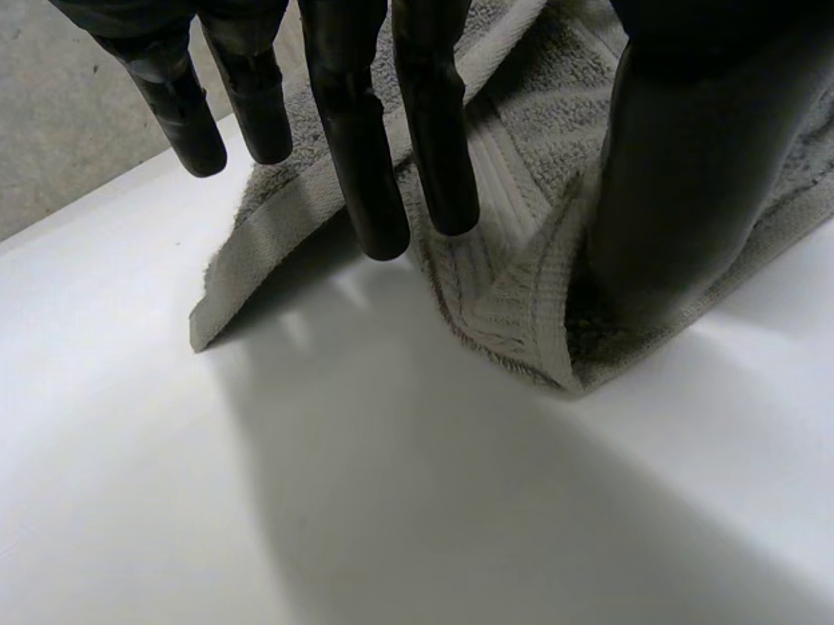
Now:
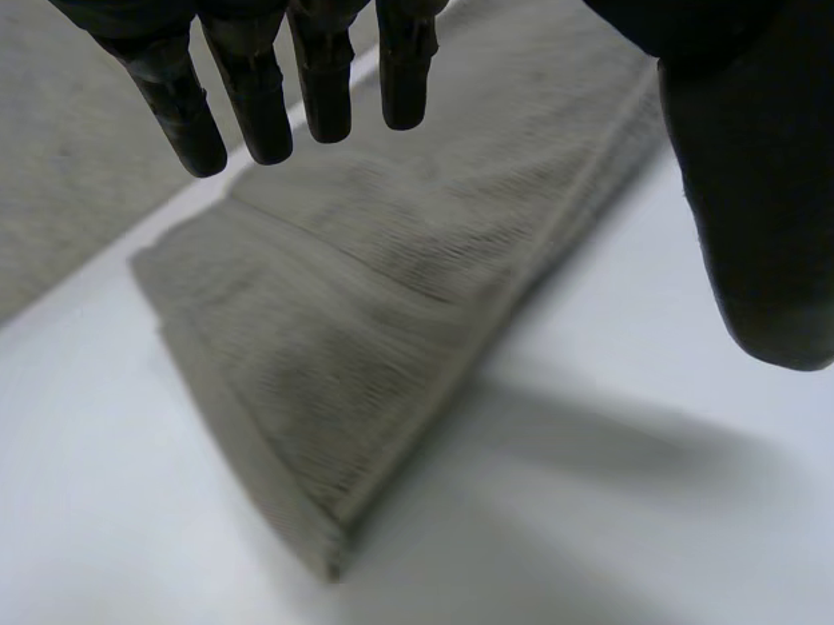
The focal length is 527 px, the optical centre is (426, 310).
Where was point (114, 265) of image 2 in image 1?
[124, 188]
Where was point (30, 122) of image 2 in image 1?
[63, 32]
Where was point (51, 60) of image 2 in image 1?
out of view
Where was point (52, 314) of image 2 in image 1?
[56, 228]
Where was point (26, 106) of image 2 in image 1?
[61, 15]
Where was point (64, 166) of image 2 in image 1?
[93, 82]
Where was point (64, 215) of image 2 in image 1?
[88, 132]
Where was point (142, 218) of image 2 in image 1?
[165, 147]
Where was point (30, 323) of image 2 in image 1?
[36, 233]
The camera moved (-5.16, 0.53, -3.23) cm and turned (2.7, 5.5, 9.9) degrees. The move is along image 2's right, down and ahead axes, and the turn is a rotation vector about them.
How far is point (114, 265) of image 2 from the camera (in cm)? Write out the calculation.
Match in image 1: (124, 188)
Lens distortion: small
Corrected for the turn = (124, 188) rotated by (-2.7, -5.5, -9.9) degrees = (40, 268)
Shift in x = 40 - 114 = -74 px
Pixels from centre = 40 - 426 = -386 px
Depth = (focal length * move right - pixels from centre * move ahead) / shift = (527 * (-5.16) - (-386) * (-3.23)) / (-74) = (-2719.32 - 1246.78) / (-74) = -3966.1 / (-74) = 53.6 cm
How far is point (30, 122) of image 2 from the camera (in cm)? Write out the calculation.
Match in image 1: (63, 32)
Lens distortion: small
Corrected for the turn = (63, 32) rotated by (-2.7, -5.5, -9.9) degrees = (-52, 117)
Shift in x = -52 - 30 = -82 px
Pixels from centre = -52 - 426 = -478 px
Depth = (focal length * move right - pixels from centre * move ahead) / shift = (527 * (-5.16) - (-478) * (-3.23)) / (-82) = (-2719.32 - 1543.94) / (-82) = -4263.26 / (-82) = 52.0 cm
